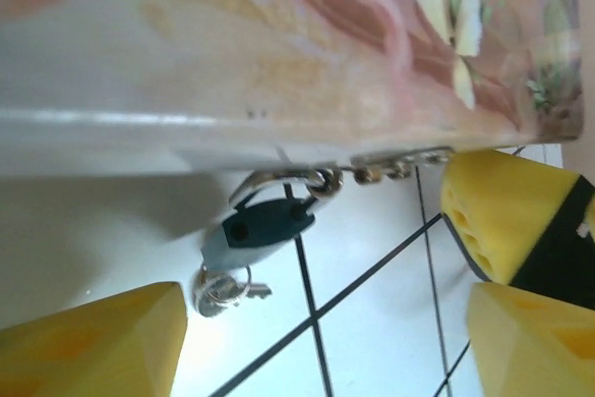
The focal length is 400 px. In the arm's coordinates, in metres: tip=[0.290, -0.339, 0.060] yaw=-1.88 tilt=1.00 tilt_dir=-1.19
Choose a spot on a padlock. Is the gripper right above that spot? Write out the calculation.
Padlock: at (256, 222)
Spot straight below the gripper: (206, 275)
Offset right in the image ≈ -0.002 m
Offset up in the image ≈ 0.017 m
Image right, in the arm's axes = (cos(yaw), sin(yaw)) = (cos(-1.88), sin(-1.88)) = (-0.304, -0.953)
Image up, in the arm's axes = (-sin(yaw), cos(yaw)) = (0.953, -0.304)
Move = offset right × image right + offset up × image up = -0.002 × (-0.304, -0.953) + 0.017 × (0.953, -0.304) = (0.017, -0.003) m
New position = tip + move = (0.290, -0.339) + (0.017, -0.003) = (0.307, -0.342) m
Distance to move = √(0.017² + (-0.003)²) = 0.017 m
Lined up (within 0.02 m)? 0.017 < 0.02, so yes
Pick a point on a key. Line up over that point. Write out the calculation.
Key: at (229, 291)
Spot straight below the gripper: (206, 275)
Offset right in the image ≈ 0.009 m
Offset up in the image ≈ -0.006 m
Image right, in the arm's axes = (cos(yaw), sin(yaw)) = (cos(-1.88), sin(-1.88)) = (-0.304, -0.953)
Image up, in the arm's axes = (-sin(yaw), cos(yaw)) = (0.953, -0.304)
Move = offset right × image right + offset up × image up = 0.009 × (-0.304, -0.953) + (-0.006) × (0.953, -0.304) = (-0.008, -0.007) m
New position = tip + move = (0.290, -0.339) + (-0.008, -0.007) = (0.282, -0.346) m
Distance to move = √((-0.008)² + (-0.007)²) = 0.011 m
Lined up before the move (within 0.02 m)? 0.011 < 0.02, so yes
